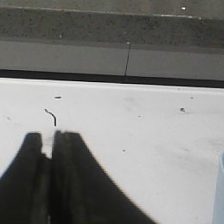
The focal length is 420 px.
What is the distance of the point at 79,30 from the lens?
0.513 meters

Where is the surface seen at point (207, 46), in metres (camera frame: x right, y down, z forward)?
(0.119, -0.083, 0.546)

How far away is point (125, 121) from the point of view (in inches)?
18.94

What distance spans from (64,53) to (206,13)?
0.183 m

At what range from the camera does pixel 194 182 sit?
40.9cm

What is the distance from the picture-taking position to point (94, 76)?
556mm

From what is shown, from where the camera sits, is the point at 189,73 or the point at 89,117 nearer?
the point at 89,117

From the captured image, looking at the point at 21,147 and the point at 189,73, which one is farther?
the point at 189,73

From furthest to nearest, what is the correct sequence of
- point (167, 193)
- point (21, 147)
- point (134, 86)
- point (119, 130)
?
point (134, 86) → point (119, 130) → point (167, 193) → point (21, 147)

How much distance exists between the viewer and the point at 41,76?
549 millimetres

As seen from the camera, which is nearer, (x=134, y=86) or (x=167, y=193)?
(x=167, y=193)

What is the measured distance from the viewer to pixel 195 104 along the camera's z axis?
53.5 cm

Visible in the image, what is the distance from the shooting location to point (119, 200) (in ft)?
0.284

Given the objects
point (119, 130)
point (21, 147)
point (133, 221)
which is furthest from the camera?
point (119, 130)

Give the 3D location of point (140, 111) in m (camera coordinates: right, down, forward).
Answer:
(0.033, -0.001, 0.505)

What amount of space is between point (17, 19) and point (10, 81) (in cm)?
8.1

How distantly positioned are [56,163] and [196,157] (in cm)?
34.7

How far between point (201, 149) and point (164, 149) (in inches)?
1.53

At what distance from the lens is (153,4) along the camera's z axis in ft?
1.810

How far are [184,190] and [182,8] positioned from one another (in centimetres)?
25.5

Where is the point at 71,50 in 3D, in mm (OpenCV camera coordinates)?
(-51, -77, 529)

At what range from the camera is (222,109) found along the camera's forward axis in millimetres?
533

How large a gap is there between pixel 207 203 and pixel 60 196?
1.018 ft
